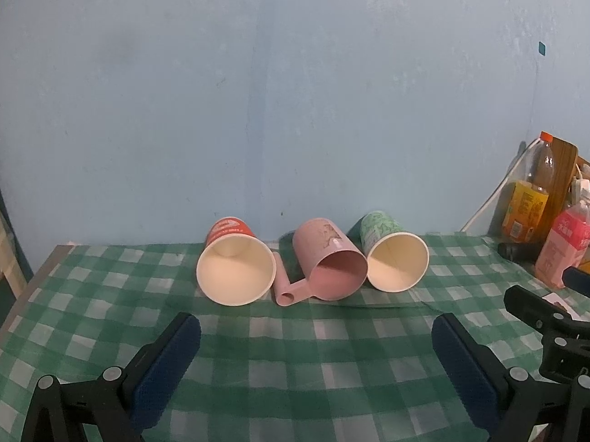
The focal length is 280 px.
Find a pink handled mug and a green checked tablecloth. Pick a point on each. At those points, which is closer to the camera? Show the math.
Pink handled mug: at (332, 267), depth ~ 36.7 cm
Green checked tablecloth: at (316, 380), depth ~ 23.6 cm
Depths: 23.6 < 36.7
Closer: green checked tablecloth
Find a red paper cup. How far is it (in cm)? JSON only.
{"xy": [235, 266], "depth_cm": 35.9}
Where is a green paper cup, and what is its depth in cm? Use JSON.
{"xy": [392, 254], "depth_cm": 40.0}
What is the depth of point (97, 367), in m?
0.19
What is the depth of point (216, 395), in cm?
20.4
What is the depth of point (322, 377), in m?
0.24
